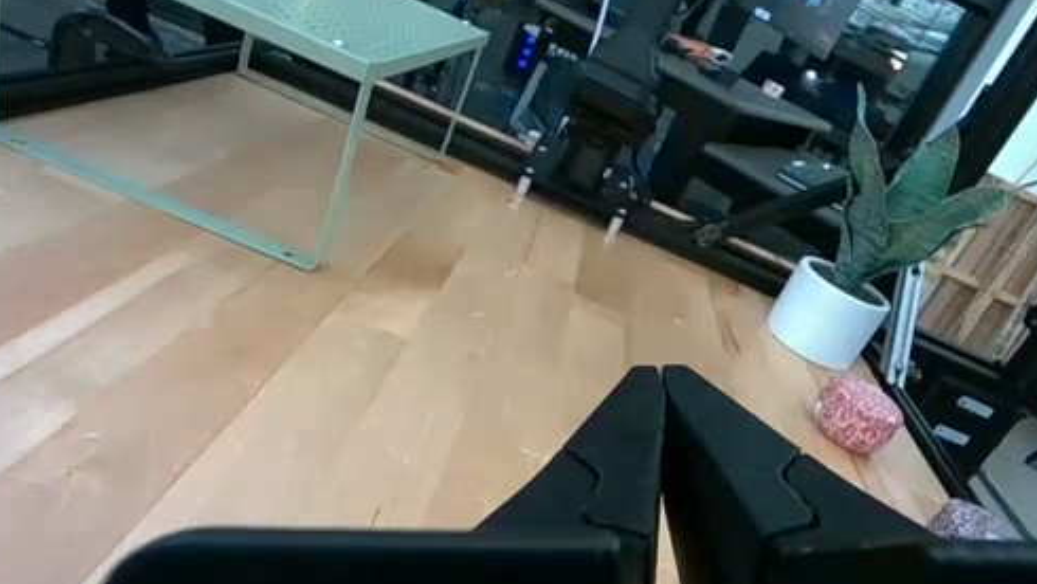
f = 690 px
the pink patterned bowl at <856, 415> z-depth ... 20.4 in
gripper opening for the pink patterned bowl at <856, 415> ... 2.4 in
